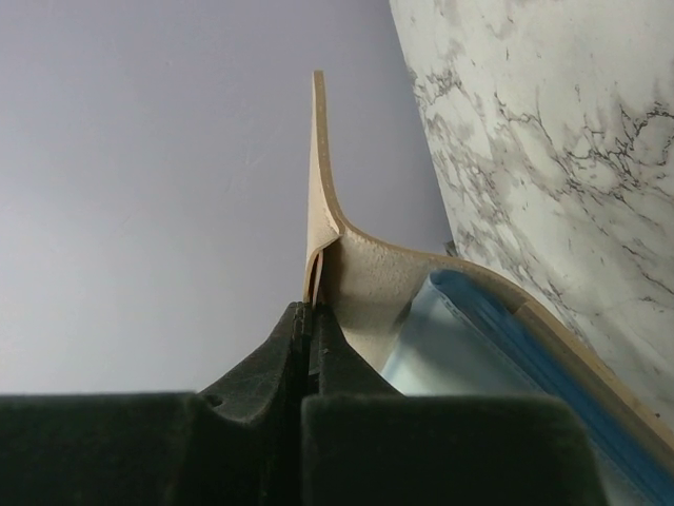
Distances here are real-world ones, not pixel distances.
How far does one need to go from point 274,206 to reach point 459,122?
0.990 feet

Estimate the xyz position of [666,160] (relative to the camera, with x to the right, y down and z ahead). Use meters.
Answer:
(0.105, -0.029, 0.146)

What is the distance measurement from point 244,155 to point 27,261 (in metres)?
0.337

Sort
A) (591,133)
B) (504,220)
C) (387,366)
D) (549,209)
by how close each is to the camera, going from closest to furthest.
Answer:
(387,366), (591,133), (549,209), (504,220)

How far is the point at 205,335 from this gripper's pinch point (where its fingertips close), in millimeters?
561

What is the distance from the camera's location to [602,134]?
0.575 feet

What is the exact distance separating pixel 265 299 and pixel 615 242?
0.513 metres

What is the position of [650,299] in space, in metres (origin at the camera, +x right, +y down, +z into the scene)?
(0.124, 0.019, 0.181)

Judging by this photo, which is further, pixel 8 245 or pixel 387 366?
pixel 8 245

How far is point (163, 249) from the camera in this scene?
0.615m

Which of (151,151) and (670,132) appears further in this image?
(151,151)

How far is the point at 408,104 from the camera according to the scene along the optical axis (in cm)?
56.1

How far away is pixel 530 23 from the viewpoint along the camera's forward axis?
0.658ft

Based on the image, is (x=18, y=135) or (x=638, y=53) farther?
(x=18, y=135)

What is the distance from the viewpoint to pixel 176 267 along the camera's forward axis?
2.054ft

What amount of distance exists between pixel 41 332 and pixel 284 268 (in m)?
0.371

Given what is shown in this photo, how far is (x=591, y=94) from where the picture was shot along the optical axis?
0.570ft

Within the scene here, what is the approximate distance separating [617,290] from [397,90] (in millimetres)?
412

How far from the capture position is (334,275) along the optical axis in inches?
5.27

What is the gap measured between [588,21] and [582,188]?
7.2 cm

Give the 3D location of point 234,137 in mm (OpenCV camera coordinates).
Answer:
(-128, -143, 567)

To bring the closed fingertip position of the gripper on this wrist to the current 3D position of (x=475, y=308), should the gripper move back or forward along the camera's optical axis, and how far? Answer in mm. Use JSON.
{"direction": "back", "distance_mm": 40}

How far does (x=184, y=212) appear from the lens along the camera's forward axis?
1.963 ft

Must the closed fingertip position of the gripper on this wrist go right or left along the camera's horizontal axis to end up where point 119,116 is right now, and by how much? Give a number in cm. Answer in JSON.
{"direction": "left", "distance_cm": 25.8}

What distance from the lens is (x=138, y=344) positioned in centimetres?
66.8

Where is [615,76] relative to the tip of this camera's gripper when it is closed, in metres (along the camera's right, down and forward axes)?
(0.103, -0.080, 0.008)

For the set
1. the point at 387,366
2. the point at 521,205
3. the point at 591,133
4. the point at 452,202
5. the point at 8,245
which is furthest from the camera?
the point at 8,245
